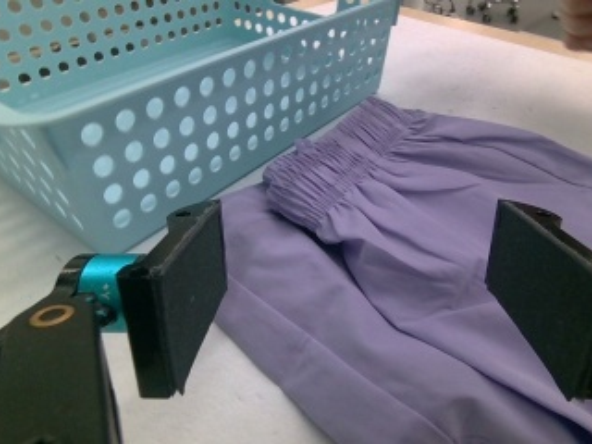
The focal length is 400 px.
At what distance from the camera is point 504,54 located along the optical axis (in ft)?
1.49

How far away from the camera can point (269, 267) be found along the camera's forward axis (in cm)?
18.3

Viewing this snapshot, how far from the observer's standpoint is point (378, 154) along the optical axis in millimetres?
243

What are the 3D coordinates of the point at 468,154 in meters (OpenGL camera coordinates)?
(0.109, 0.042, -0.244)

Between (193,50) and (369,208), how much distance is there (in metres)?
0.29

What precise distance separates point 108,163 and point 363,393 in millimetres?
138

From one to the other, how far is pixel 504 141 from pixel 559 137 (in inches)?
3.92

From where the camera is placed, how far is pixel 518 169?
24.2cm

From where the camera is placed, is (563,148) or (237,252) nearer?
(237,252)

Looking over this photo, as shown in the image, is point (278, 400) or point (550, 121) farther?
point (550, 121)

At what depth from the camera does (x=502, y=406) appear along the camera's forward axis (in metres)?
0.13

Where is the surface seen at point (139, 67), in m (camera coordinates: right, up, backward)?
(-0.142, 0.141, -0.372)

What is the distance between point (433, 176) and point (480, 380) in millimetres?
127

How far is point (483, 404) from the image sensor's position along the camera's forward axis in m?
0.13

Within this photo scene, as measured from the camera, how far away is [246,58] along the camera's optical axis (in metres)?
0.21

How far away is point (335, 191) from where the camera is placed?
21.1 centimetres

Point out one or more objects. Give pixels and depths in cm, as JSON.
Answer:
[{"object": "gathered waistband", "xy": [337, 171], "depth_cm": 22.2}]

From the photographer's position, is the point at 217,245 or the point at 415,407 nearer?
the point at 217,245
